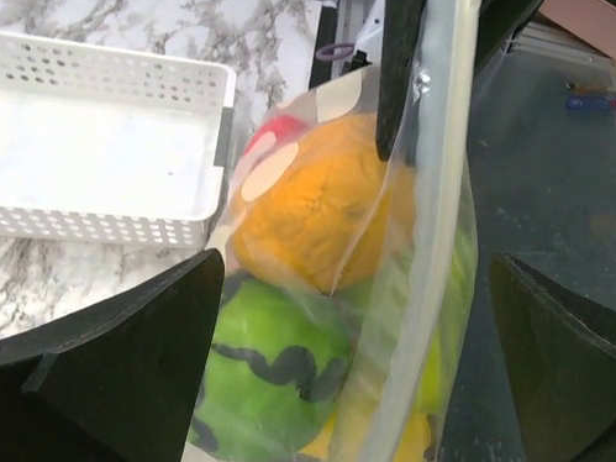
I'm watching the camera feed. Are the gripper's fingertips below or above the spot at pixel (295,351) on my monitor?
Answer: The gripper's fingertips appear above the spot at pixel (295,351) in the camera image.
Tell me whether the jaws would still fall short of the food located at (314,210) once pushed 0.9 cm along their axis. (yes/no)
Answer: Yes.
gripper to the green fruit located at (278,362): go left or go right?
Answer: Left, as far as I can tell.
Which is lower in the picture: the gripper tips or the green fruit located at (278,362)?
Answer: The green fruit located at (278,362) is lower in the picture.
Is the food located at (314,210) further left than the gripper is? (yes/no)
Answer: Yes.
